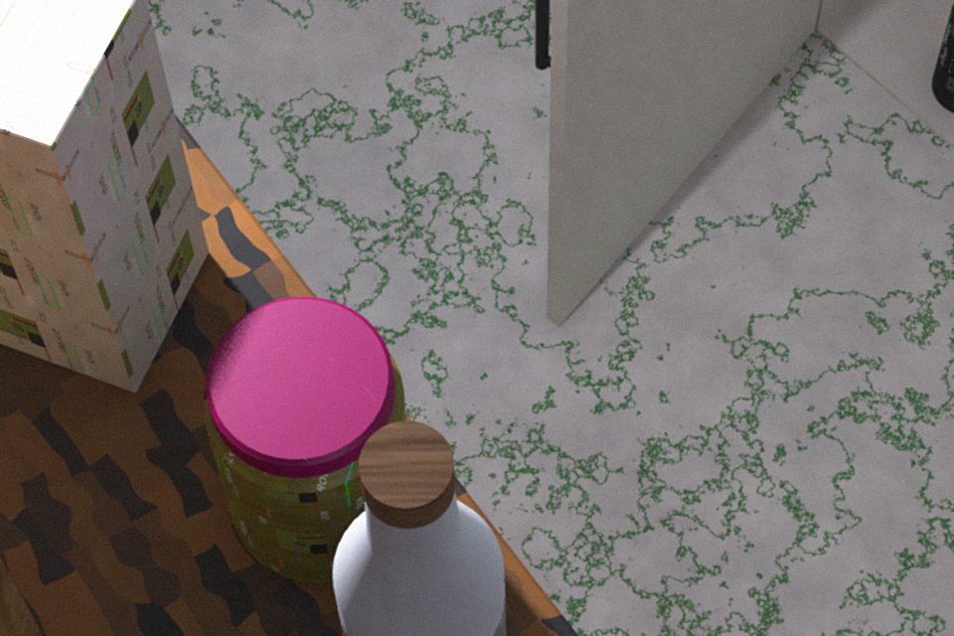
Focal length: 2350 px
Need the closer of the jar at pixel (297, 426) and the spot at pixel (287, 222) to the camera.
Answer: The jar at pixel (297, 426), I think.
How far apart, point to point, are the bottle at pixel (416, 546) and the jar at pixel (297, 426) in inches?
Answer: Looks like 4.8 inches.
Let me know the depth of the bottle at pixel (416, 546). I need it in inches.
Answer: Maybe 30.0 inches.
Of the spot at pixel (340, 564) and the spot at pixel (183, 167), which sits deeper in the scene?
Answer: The spot at pixel (183, 167) is further away.
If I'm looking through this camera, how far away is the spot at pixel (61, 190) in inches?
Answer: Somewhere near 33.8 inches.
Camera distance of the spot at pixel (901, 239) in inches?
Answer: That's 83.5 inches.
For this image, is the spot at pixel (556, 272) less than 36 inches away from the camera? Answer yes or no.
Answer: no
